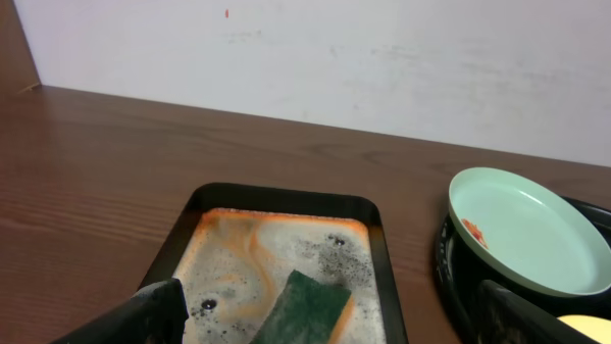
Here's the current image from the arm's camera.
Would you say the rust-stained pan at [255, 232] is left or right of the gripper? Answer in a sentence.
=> In the photo, the rust-stained pan is found to the left of the gripper.
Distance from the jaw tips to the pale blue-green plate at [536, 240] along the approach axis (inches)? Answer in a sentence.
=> Moving straight along its axis, the tool tip reaches the level of the pale blue-green plate at [536, 240] after 9.3in.
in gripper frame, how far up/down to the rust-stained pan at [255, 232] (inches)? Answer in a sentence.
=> The up/down move of the end effector in its own frame that lines it up with the rust-stained pan at [255, 232] is 4.7in down.
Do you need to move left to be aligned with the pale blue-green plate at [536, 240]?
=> No
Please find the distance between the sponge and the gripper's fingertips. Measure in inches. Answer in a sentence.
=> The sponge lies roughly 5.8in from the fingertips.
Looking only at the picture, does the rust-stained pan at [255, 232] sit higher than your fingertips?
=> Yes.
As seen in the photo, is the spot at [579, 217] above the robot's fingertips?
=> Yes.
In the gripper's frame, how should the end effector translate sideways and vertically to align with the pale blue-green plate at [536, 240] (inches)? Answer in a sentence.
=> To center the pale blue-green plate at [536, 240] on the tool axis, the gripper moves 9.3in to the right and 6.0in down.
